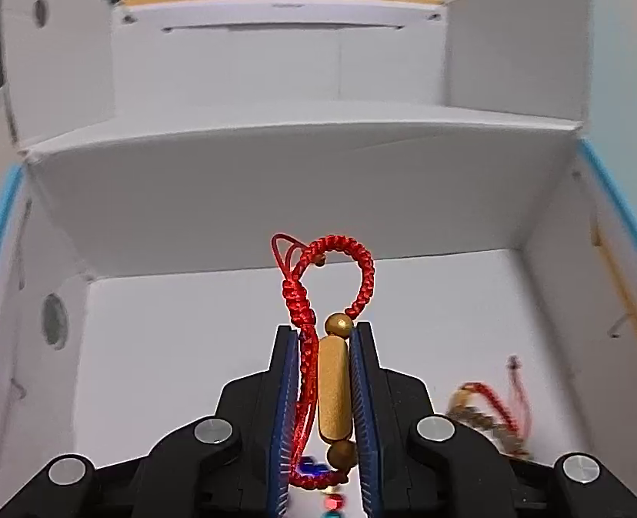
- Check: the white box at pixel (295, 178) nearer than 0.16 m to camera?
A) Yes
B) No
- B)
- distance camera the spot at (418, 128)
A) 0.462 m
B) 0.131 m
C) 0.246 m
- C)
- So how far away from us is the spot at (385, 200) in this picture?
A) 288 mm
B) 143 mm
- A)
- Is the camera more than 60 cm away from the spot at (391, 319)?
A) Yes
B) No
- B)
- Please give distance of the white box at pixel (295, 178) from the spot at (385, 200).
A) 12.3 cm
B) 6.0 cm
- B)
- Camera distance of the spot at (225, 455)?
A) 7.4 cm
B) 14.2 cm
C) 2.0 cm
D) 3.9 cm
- A)
